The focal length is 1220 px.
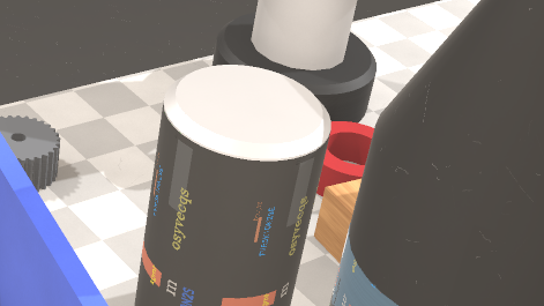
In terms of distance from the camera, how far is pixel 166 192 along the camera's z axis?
0.474 metres

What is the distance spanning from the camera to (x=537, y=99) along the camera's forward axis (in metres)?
0.309

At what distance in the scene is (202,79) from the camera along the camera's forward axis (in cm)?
48.3

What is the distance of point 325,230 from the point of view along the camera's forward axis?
60.5 cm

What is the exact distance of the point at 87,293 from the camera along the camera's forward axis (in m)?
0.437

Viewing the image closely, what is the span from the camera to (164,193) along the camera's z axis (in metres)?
0.476

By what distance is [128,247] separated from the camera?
0.583 metres

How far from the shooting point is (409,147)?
0.327 m

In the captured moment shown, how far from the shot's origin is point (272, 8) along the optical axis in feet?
2.220
